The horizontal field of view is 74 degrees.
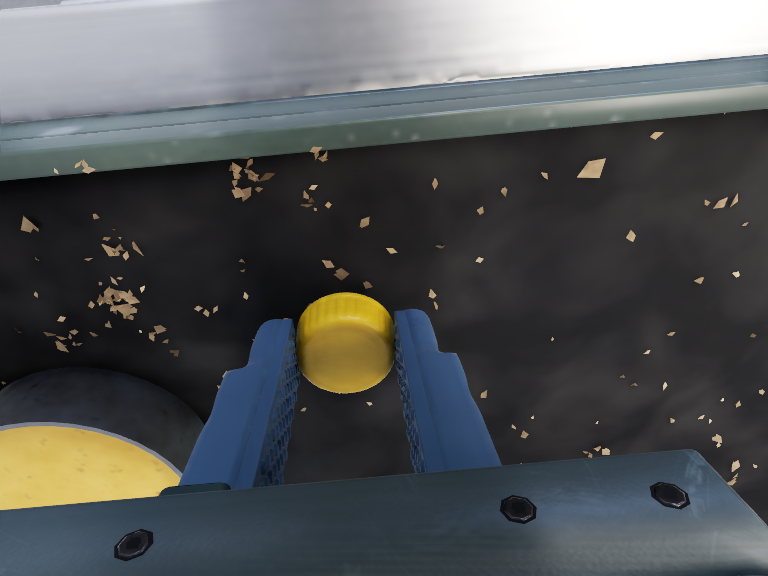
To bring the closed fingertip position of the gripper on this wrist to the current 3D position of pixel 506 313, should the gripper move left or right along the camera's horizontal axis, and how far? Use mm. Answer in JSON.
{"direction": "right", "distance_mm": 61}

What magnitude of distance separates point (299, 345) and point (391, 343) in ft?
0.090

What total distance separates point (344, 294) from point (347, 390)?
31 millimetres

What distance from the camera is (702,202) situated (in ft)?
0.591

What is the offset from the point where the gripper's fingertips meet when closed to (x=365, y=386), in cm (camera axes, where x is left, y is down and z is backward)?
(-0.6, 1.4, 0.3)

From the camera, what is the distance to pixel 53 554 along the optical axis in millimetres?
65

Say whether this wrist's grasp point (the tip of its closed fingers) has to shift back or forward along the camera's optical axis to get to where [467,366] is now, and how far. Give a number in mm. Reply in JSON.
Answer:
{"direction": "forward", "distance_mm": 51}

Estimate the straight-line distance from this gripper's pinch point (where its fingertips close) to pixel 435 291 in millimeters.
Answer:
46

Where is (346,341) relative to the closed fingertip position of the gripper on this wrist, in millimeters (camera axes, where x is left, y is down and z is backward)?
(-1, -1, 12)

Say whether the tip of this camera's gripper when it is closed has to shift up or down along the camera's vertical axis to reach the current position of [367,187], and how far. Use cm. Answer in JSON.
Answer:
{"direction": "up", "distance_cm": 5.1}

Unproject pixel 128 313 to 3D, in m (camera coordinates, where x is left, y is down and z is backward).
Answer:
(0.094, 0.009, -0.185)

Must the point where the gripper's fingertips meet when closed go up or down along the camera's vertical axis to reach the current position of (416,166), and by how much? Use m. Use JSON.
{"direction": "up", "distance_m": 0.057}

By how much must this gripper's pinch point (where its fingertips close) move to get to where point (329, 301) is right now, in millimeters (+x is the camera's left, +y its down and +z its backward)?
(4, -13, 10)

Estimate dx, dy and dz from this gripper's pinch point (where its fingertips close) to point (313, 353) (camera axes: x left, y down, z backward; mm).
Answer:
(9, 2, 11)

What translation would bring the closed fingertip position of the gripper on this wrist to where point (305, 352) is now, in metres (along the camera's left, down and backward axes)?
(0.011, 0.002, 0.012)

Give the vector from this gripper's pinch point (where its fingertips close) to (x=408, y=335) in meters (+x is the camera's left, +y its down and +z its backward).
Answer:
(-0.019, -0.004, 0.020)

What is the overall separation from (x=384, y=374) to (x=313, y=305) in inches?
1.22

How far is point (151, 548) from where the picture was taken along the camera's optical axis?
0.065m

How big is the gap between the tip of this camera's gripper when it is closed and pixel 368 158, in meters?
0.059

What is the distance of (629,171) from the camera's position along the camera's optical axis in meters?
0.172
